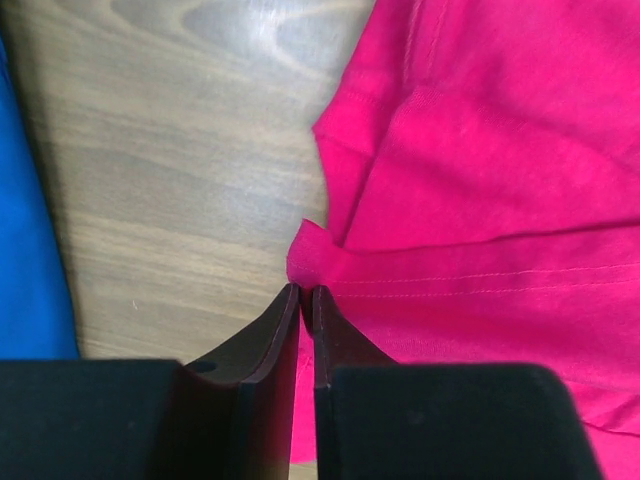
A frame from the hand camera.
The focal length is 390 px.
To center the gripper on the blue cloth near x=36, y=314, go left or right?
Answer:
Looks like left.
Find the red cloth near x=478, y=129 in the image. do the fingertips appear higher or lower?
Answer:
The fingertips are lower in the image.
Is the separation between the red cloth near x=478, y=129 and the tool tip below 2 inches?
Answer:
No
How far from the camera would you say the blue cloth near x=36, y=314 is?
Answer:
Around 7.5 inches.
